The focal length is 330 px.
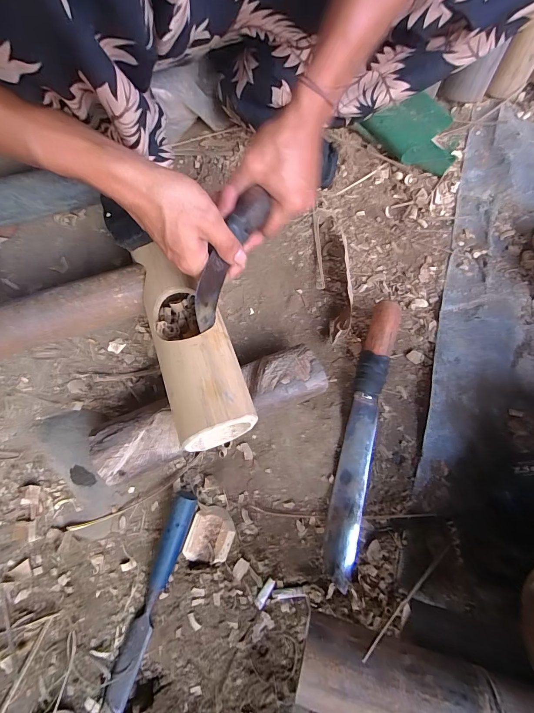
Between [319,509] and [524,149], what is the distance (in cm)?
67.3

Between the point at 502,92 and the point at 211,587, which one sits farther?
the point at 502,92

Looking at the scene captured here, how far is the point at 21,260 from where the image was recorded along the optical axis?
493 millimetres

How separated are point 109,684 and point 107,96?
1.748ft

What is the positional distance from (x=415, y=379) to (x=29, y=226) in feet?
2.019

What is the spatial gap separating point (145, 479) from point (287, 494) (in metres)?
0.174

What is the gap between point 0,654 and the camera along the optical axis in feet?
1.117

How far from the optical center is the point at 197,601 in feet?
1.198

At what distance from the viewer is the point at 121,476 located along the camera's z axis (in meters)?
0.358

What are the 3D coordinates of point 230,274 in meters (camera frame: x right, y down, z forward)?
(-0.038, -0.086, 0.344)

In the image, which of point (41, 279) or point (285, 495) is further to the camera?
point (41, 279)

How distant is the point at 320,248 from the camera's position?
1.687 ft

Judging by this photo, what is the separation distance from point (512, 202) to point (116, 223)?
60.0 centimetres

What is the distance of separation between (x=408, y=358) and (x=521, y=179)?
378 millimetres

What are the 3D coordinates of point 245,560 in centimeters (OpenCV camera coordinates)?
(-2.5, 23.3, 37.6)

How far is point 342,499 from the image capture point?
38.3cm

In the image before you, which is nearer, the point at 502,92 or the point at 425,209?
the point at 425,209

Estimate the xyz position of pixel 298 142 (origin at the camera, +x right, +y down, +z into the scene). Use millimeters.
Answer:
(29, -202, 310)

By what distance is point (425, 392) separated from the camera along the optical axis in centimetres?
43.0

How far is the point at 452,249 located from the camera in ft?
1.676

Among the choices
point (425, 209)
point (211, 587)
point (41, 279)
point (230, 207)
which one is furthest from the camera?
point (425, 209)

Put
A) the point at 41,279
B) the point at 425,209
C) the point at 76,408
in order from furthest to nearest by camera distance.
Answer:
1. the point at 425,209
2. the point at 41,279
3. the point at 76,408

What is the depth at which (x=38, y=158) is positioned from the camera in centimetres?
24.0
